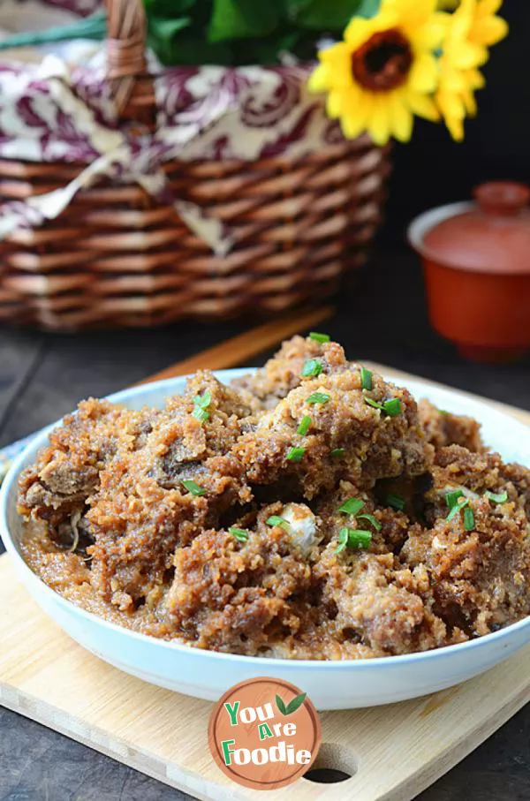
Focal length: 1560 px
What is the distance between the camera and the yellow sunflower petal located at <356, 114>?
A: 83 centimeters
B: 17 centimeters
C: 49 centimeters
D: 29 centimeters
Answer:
A
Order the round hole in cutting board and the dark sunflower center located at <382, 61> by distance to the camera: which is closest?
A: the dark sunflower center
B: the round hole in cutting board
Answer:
B
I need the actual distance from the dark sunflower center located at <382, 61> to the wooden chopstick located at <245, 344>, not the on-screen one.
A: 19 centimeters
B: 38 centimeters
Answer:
A
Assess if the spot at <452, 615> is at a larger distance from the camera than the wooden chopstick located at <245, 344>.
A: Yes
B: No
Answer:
B
